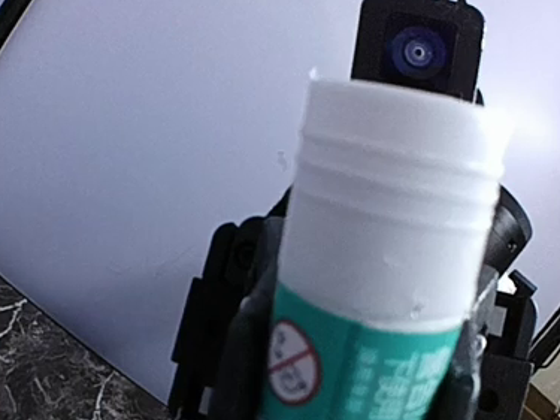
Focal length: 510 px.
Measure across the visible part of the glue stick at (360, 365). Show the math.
True span ~ 2.1 cm
Endpoints: (269, 349), (441, 380)
Apparent span = sqrt((441 - 269)**2 + (380 - 349)**2) = 175 px
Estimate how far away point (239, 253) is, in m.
0.152
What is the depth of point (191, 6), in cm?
69.2
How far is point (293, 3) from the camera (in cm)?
67.2
